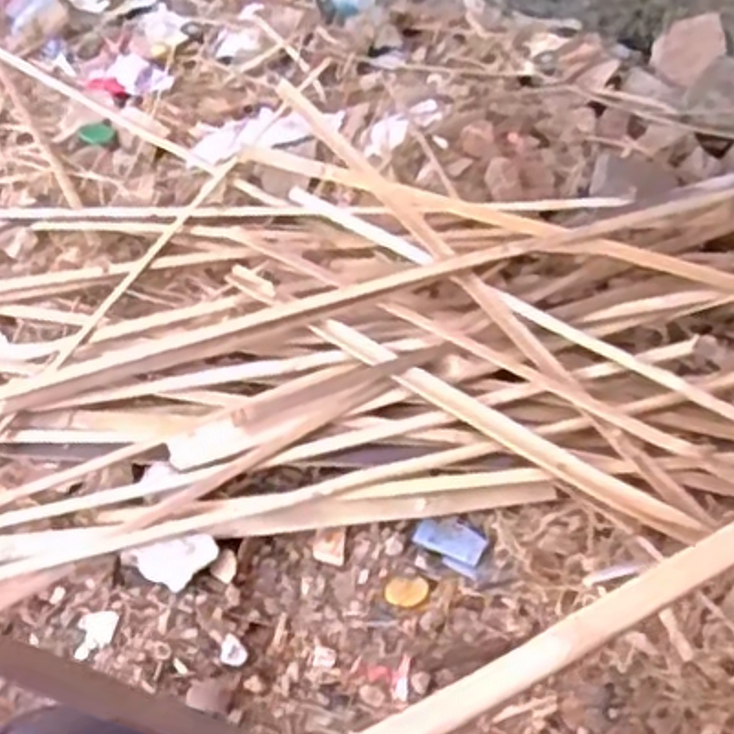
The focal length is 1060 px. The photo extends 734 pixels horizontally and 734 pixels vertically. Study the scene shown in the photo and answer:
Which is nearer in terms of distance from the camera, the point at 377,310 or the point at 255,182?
the point at 377,310

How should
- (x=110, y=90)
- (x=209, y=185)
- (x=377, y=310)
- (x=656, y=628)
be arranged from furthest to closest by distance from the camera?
(x=110, y=90)
(x=209, y=185)
(x=377, y=310)
(x=656, y=628)

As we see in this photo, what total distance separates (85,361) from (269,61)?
1.857 ft

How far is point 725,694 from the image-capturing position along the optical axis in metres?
0.853

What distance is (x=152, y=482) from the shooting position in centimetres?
96.6

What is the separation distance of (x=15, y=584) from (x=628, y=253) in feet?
2.139

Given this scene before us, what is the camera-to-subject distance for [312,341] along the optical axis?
3.362 ft

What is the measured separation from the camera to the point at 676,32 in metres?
1.383

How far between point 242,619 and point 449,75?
77.6 centimetres

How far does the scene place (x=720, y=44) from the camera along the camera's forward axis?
134.7 centimetres

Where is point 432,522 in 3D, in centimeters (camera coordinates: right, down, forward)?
(6.0, 14.4, 97.5)

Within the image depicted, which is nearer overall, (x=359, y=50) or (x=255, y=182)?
(x=255, y=182)

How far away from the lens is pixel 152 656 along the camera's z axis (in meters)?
0.883

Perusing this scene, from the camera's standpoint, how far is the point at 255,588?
934 mm

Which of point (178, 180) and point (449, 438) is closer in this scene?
point (449, 438)

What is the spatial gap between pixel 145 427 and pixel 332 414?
17.8 cm

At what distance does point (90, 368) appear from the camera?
1038 mm

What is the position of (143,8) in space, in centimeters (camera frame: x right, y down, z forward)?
(-30.7, -48.3, 150.7)

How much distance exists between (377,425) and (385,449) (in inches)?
0.96

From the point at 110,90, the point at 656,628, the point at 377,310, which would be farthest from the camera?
the point at 110,90

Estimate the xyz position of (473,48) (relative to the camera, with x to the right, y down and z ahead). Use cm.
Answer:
(13.3, -40.2, 143.8)

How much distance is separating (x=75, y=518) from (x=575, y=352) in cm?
49.3

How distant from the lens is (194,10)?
150.7 centimetres
